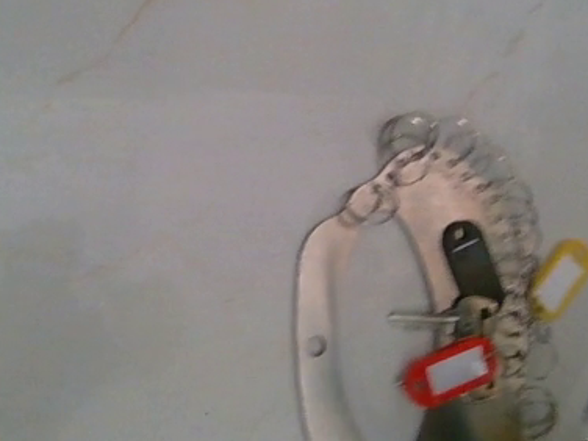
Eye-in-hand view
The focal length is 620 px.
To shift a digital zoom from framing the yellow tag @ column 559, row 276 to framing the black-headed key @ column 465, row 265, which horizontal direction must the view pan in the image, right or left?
left
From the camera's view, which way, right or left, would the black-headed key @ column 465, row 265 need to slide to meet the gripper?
left
